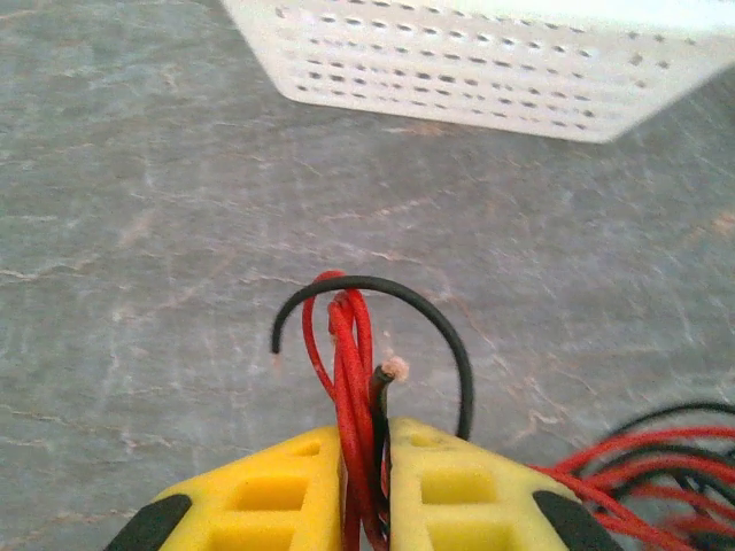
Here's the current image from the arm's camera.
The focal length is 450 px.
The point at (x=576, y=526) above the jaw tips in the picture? no
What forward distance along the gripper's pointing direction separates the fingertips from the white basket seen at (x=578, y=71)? approximately 5.4 inches
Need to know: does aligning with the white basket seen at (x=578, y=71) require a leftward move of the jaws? no
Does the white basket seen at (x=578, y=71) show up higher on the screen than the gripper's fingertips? yes
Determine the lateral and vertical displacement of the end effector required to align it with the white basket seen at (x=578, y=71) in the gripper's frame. right by 3.4 inches and up by 2.7 inches
